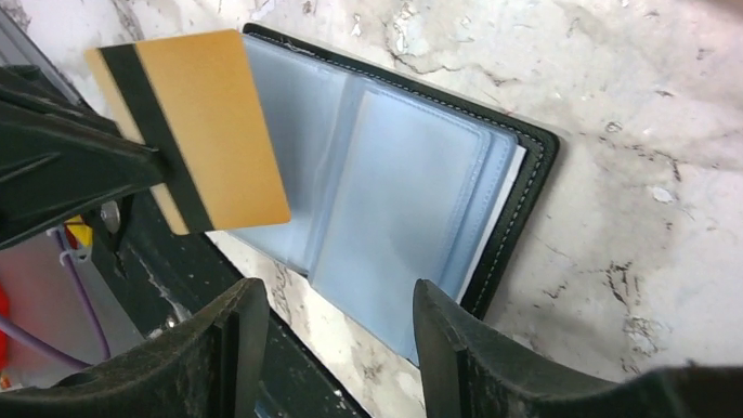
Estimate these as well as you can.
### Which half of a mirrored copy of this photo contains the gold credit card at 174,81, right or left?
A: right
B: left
A

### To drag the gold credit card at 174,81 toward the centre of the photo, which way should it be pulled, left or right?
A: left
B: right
B

